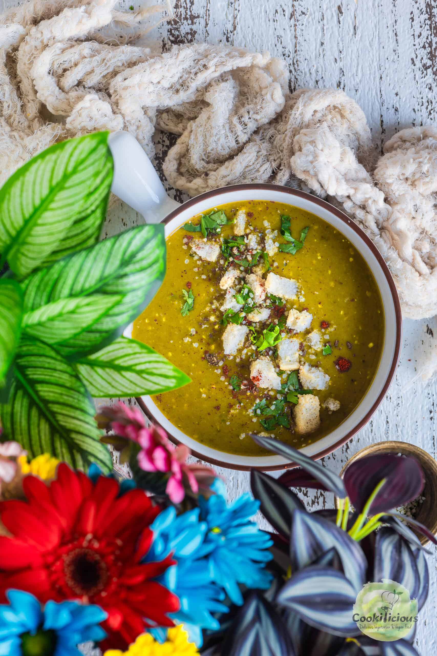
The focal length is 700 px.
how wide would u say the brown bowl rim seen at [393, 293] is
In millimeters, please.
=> 133
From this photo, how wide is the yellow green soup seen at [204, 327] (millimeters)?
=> 123
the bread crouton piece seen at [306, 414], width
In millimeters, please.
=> 14
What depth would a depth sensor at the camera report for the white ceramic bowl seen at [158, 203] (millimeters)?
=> 344
